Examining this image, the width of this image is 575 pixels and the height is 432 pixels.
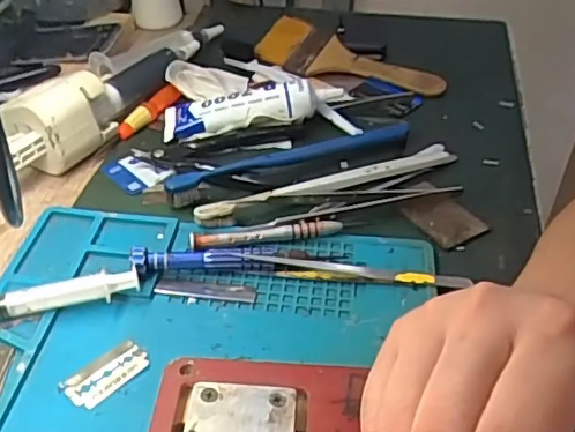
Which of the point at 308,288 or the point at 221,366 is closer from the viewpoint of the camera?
the point at 221,366

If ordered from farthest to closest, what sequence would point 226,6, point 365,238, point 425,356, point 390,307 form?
1. point 226,6
2. point 365,238
3. point 390,307
4. point 425,356

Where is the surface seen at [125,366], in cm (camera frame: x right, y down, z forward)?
(-8.2, 7.7, 33.1)

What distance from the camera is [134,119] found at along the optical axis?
0.50 meters

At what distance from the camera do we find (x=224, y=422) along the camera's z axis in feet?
0.79

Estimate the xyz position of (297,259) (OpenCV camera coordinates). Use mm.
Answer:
(6, 25, 380)

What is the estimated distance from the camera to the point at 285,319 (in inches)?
14.17

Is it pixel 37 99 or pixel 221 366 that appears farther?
pixel 37 99

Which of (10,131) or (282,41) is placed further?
(282,41)

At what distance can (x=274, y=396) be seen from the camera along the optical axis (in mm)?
250

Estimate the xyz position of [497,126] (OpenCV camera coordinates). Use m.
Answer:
(0.160, -0.068, 0.515)

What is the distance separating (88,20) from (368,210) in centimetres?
35.9

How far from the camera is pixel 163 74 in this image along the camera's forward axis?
53.4 centimetres

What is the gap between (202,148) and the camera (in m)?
0.48

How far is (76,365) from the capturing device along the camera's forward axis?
33.2 cm

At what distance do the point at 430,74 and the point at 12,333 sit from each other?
1.251ft

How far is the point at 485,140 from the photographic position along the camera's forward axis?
498 millimetres

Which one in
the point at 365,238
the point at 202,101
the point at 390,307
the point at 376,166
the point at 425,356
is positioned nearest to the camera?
the point at 425,356

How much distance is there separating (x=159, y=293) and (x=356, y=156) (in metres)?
0.18

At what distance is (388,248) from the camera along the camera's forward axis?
1.323 ft

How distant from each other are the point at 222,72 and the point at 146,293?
25.6 cm

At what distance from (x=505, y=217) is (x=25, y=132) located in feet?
1.07

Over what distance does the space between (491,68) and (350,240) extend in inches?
10.38
